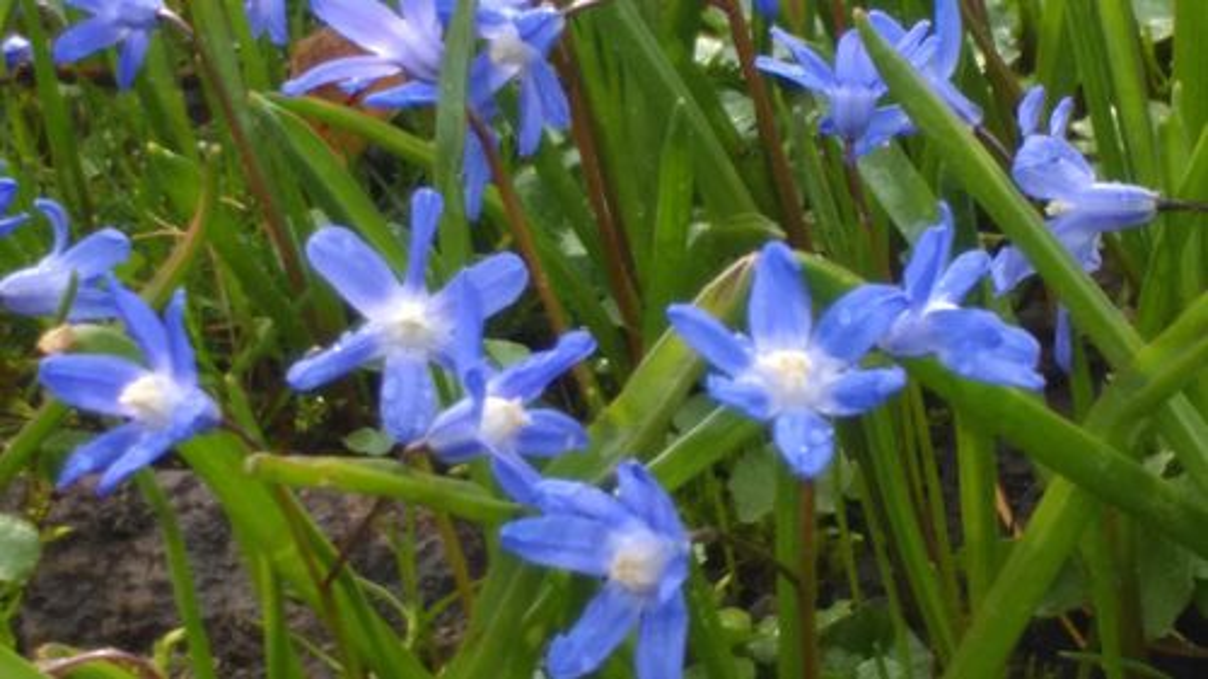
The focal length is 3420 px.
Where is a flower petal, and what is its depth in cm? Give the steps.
Location: (341, 73)
Endpoints: (281, 85), (395, 64)
Size in pixels = √((395 − 281)² + (85 − 64)²) = 116 px
Real size ≈ 1.7 cm
Depth = focal length × real size ÷ size in pixels = 3420 × 1.7 ÷ 116 = 50.1 cm
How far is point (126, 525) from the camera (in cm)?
65.2
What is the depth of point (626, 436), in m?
0.455
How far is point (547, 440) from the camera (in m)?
0.441
